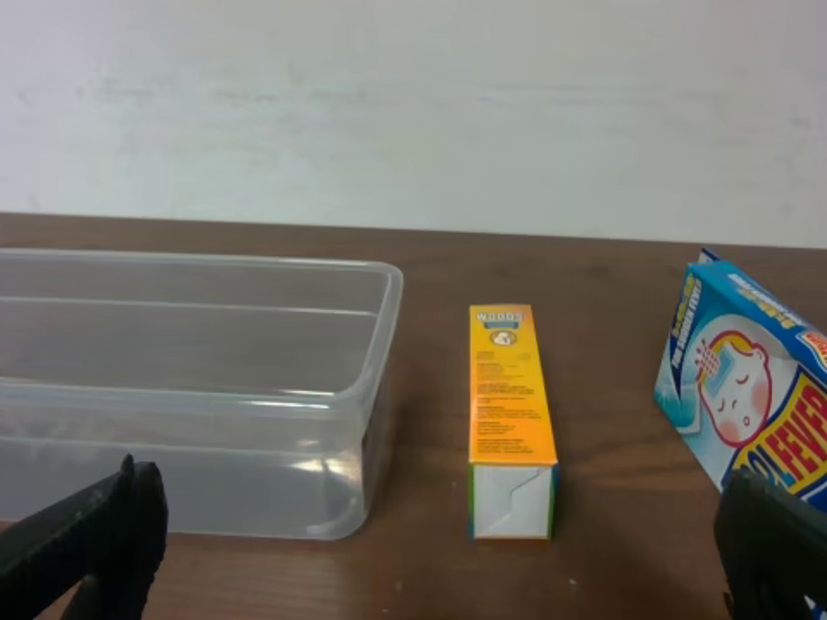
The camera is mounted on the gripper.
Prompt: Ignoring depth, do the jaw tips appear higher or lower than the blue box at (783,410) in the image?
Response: In the image, the jaw tips appear lower than the blue box at (783,410).

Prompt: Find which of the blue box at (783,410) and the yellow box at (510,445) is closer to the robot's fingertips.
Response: I'd say the yellow box.

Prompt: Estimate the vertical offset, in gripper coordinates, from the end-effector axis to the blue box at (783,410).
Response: The gripper should go 8.1 cm down.

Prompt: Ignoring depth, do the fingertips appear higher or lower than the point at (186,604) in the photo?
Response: The fingertips are higher in the photo.

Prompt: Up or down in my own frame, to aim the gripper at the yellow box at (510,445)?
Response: It's down.

